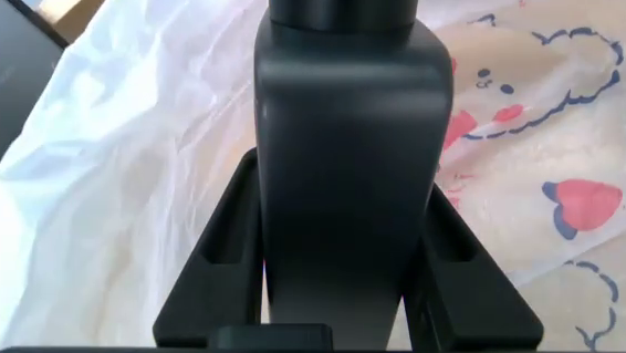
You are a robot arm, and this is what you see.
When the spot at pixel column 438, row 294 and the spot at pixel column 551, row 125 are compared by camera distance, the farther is the spot at pixel column 551, row 125.
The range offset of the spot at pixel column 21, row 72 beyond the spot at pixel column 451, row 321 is 24.8 cm.
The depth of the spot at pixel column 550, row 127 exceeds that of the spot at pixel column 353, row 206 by 11.4 cm.
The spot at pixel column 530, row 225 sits 17.6 cm from the camera.
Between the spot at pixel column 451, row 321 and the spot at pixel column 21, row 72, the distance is 40.2 cm.
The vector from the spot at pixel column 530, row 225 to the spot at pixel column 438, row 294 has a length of 12.5 cm.
